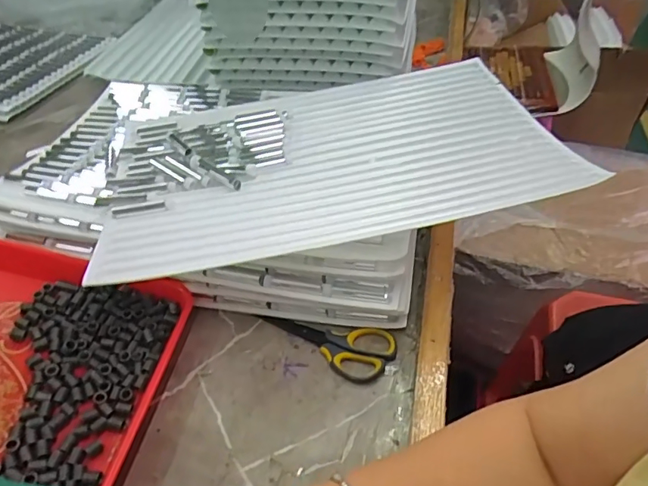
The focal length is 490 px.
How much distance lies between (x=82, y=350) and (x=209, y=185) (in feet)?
0.703

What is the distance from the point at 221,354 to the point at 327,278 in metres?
0.136

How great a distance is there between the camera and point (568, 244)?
2.963 ft

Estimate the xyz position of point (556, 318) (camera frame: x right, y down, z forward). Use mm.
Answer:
(369, 120, 785)

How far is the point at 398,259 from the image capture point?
1.576ft

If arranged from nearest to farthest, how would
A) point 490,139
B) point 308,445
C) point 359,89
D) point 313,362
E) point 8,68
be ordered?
point 308,445
point 313,362
point 490,139
point 359,89
point 8,68

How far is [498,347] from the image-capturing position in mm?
1051

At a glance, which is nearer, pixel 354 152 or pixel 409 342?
pixel 409 342

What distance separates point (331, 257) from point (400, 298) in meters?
0.083

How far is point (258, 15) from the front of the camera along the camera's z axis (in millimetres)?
731

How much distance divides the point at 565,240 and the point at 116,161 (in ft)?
2.531

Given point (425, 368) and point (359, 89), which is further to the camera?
point (359, 89)

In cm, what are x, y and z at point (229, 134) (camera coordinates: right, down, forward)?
(-11.5, -13.3, 60.3)

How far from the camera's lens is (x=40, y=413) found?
1.478ft

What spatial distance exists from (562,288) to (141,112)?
74.1 cm

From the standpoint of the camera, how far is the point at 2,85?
971 mm

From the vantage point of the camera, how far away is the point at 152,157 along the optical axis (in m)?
0.591

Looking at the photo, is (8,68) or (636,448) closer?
(636,448)

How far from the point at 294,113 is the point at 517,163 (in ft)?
0.956

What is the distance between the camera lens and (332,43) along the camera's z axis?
2.438 feet

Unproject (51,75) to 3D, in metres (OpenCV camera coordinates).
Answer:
(-0.550, -0.339, 0.998)

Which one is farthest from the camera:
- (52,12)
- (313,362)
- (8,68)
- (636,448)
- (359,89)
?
(52,12)

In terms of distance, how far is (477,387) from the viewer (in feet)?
3.953
